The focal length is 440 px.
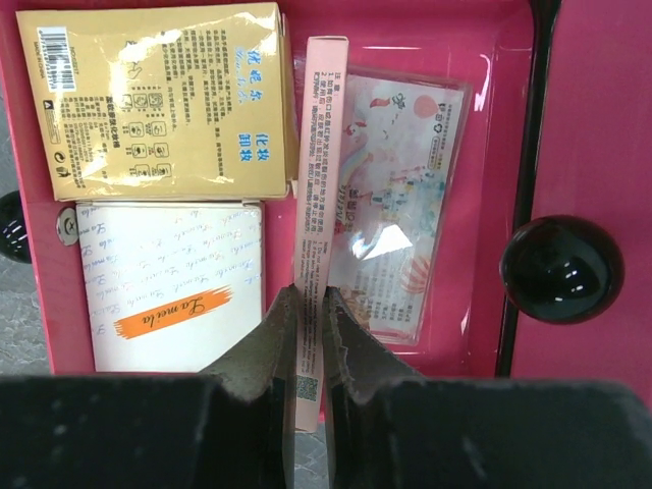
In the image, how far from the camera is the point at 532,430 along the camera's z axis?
0.032m

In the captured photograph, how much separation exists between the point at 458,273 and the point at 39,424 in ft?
0.658

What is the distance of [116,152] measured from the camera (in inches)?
6.20

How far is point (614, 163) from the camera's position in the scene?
121 mm

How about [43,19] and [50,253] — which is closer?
[43,19]

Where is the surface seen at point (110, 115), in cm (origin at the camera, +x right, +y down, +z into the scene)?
(-7.6, -4.6, 15.3)

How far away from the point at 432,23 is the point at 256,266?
0.125m

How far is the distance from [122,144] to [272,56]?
0.062m

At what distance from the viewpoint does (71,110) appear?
0.501ft

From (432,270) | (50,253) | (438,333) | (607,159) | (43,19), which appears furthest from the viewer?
(438,333)

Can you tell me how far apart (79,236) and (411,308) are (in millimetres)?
147

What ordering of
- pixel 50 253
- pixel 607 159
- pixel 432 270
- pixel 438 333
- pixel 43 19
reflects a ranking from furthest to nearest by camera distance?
pixel 438 333, pixel 432 270, pixel 50 253, pixel 43 19, pixel 607 159

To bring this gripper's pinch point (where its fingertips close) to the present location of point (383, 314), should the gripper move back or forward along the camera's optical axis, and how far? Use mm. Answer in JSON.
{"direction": "forward", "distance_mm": 49}

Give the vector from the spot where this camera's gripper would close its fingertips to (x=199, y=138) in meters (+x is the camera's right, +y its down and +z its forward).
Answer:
(-0.041, -0.056, 0.009)

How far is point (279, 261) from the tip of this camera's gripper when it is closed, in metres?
0.056

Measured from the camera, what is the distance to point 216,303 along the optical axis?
193mm

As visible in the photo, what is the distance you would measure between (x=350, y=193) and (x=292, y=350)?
10.3cm

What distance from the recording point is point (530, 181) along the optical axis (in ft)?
0.491

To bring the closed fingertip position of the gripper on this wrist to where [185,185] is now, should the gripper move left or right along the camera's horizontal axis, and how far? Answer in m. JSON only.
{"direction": "left", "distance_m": 0.047}

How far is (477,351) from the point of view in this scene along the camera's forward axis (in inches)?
8.35

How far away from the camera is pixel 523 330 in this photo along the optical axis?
0.158 meters

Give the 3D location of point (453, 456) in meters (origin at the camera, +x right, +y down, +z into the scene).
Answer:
(0.009, 0.015, 0.031)

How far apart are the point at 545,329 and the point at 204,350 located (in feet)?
0.459

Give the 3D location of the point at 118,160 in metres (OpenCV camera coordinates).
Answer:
(-0.076, -0.031, 0.159)

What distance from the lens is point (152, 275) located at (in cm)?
18.8

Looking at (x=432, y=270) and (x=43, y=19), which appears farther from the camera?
(x=432, y=270)

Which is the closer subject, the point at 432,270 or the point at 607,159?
the point at 607,159
